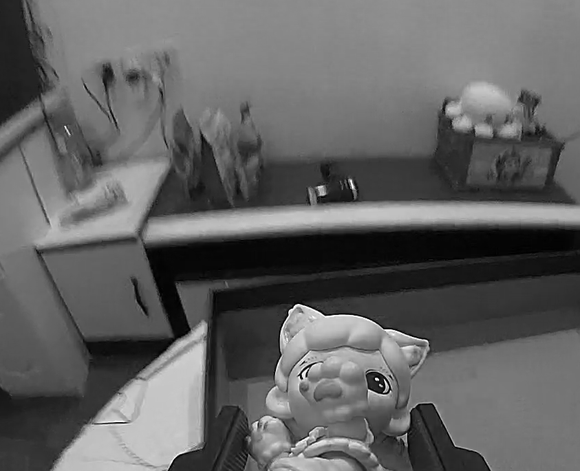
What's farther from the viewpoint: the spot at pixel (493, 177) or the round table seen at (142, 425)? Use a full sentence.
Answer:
Of the two, the spot at pixel (493, 177) and the round table seen at (142, 425), the farther is the spot at pixel (493, 177).
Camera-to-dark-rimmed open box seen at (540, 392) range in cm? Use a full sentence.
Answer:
The dark-rimmed open box seen at (540, 392) has a depth from the camera of 18.8 cm.
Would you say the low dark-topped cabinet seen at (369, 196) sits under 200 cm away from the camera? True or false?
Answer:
true
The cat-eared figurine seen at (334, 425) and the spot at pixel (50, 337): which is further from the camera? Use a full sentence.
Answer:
In terms of distance to the camera, between the cat-eared figurine seen at (334, 425) and the spot at pixel (50, 337) the larger belongs to the spot at pixel (50, 337).
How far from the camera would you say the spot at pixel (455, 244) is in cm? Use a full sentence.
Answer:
The spot at pixel (455, 244) lies at roughly 85.9 cm from the camera.
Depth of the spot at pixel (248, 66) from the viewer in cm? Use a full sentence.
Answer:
The camera sees the spot at pixel (248, 66) at a depth of 93.3 cm.
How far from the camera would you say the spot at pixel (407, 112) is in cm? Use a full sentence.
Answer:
The camera sees the spot at pixel (407, 112) at a depth of 99.0 cm.
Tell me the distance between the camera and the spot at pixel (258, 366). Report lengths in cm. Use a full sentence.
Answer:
The picture puts the spot at pixel (258, 366) at a depth of 21.8 cm.
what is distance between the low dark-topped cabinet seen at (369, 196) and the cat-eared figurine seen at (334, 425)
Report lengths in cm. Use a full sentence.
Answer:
The 3D distance between the low dark-topped cabinet seen at (369, 196) and the cat-eared figurine seen at (334, 425) comes to 84.6 cm.
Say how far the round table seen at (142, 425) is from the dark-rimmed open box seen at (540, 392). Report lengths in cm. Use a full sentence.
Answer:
Measured point to point, the round table seen at (142, 425) and the dark-rimmed open box seen at (540, 392) are 21.4 cm apart.
